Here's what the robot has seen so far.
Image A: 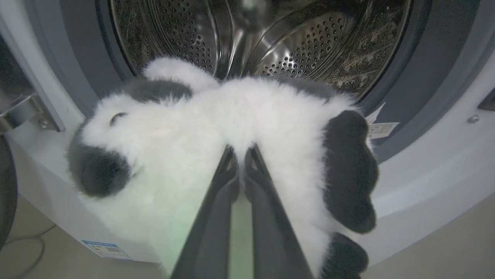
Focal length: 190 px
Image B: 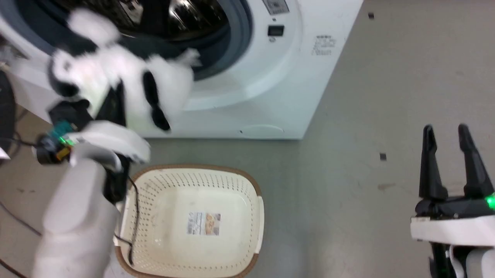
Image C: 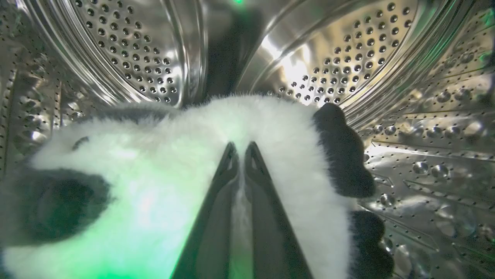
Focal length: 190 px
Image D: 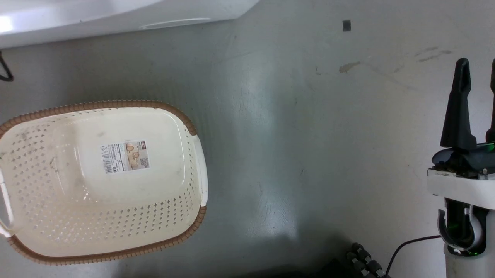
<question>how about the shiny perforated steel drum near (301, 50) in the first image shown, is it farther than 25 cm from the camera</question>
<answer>Yes</answer>
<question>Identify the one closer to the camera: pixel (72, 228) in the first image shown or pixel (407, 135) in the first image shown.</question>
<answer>Pixel (407, 135) in the first image shown</answer>
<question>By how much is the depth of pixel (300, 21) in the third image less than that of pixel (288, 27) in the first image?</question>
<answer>21.5 cm</answer>
